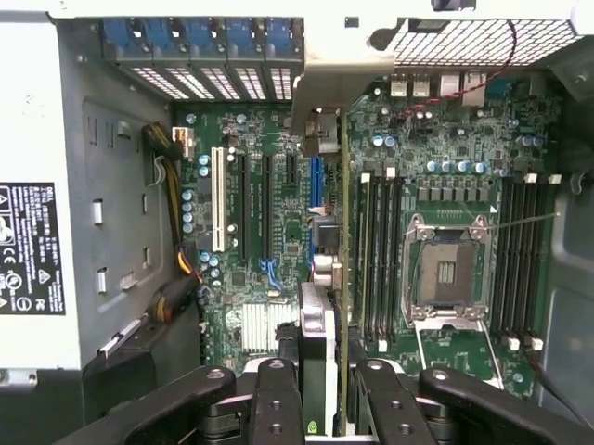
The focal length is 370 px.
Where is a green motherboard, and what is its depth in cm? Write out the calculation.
Pixel: (448, 166)
Edges: (185, 222), (547, 239)
Size in the image = √((547 - 185)² + (239 - 222)²) = 362 px
Physical size ≈ 31.5 cm
Distance from the camera = focal length × physical size / size in the image = 370 × 31.5 / 362 = 32.2 cm
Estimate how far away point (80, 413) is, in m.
0.18
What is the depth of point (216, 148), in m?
0.30
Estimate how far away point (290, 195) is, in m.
0.31
